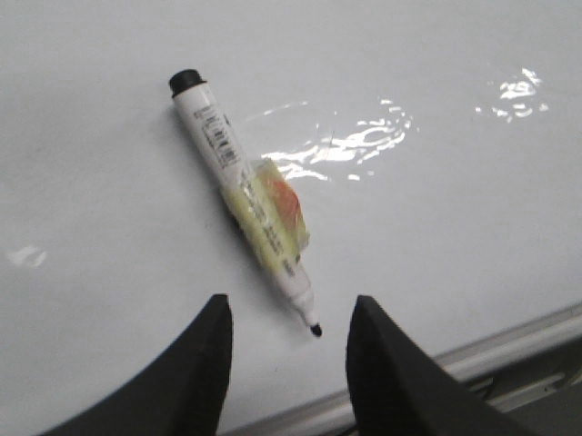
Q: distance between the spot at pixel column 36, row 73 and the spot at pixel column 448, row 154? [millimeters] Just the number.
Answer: 185
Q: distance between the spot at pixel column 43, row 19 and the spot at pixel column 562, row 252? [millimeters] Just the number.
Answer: 265
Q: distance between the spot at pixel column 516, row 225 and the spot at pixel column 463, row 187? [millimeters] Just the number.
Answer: 36
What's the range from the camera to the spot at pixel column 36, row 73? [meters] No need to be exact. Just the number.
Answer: 0.18
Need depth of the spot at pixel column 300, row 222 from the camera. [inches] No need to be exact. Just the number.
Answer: 8
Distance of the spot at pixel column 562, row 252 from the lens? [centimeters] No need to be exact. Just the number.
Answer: 24
